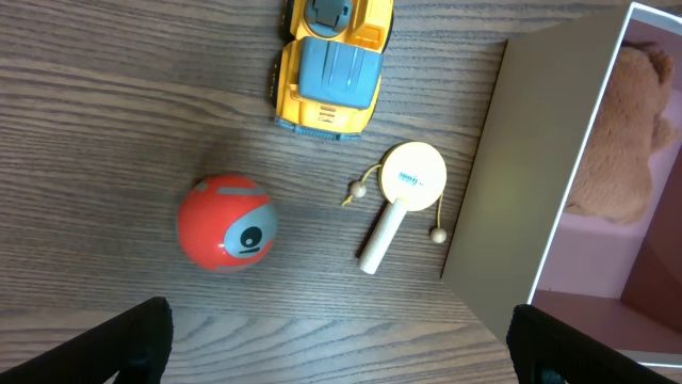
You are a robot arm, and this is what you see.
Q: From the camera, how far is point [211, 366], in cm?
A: The camera is 26.5 cm from point [211, 366].
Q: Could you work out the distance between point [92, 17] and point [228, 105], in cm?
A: Around 8.8 cm.
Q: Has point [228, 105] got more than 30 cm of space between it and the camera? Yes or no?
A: No.
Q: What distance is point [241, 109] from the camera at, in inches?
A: I'd say 8.9 in.
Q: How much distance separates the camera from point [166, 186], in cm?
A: 22.8 cm or so.
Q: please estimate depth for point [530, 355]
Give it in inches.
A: About 3.3 in.
